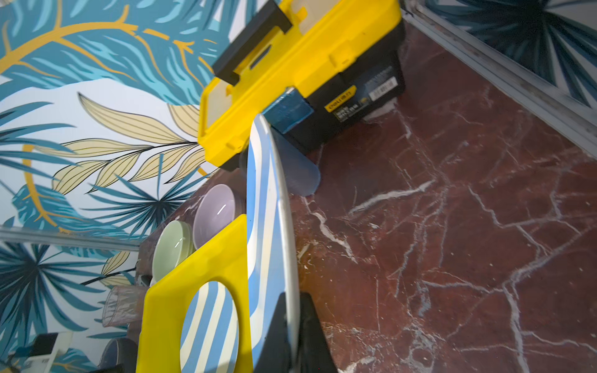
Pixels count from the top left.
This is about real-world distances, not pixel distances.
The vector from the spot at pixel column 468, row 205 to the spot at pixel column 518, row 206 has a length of 4.3 centimeters.
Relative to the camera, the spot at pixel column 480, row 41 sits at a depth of 35.6 centimeters.
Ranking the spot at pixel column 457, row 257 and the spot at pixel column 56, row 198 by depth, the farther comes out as the spot at pixel column 56, row 198.
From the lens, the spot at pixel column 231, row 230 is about 37.8 centimeters away.
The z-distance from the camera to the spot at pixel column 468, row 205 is 26.1 centimeters.
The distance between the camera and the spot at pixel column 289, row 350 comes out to 6.6 centimeters.
